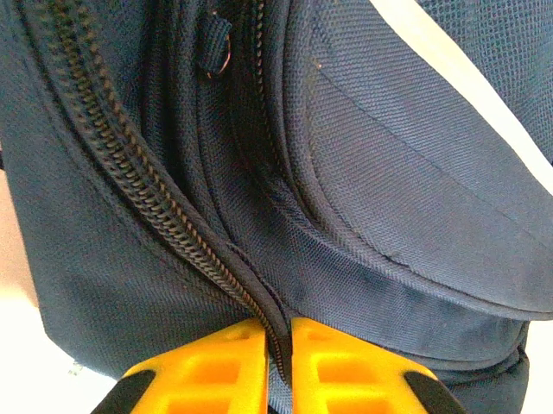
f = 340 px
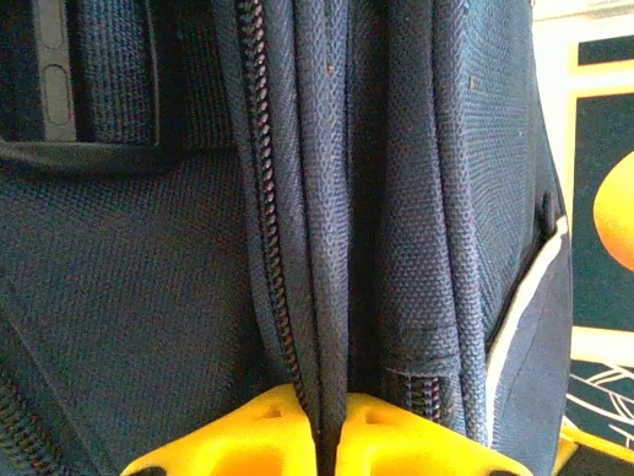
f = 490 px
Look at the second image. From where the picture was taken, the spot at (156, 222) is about 97 mm away.
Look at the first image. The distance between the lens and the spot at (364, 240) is 97 mm.
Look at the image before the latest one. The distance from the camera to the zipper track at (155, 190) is 72 mm.
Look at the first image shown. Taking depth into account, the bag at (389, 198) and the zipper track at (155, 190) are 67 mm apart.
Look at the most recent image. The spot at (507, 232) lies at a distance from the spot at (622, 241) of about 561 mm.
